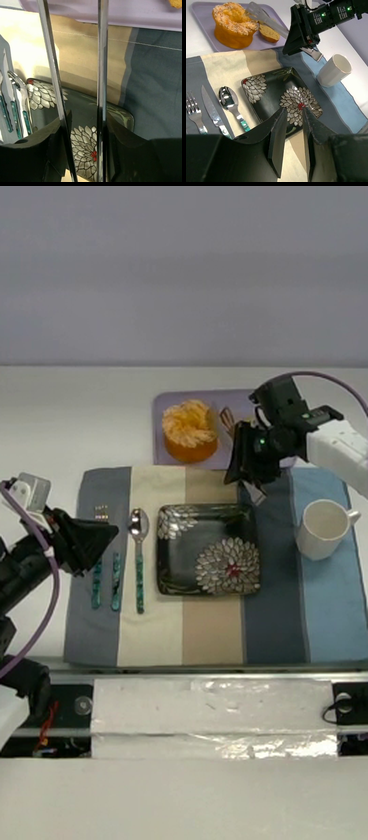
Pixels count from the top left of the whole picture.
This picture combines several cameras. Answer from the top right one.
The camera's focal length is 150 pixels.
Is the bread at [269, 33] still farther away than 60 cm along the line the tool tip is pointing? Write 1 for yes and 0 for no. -> 0
From the jaws, how far left or right is the larger orange food at [234, 24]? No need to be exact. -> Best guess: 17 cm left.
How far back from the lens is the larger orange food at [234, 24]? No need to be exact. -> It's 40 cm away.
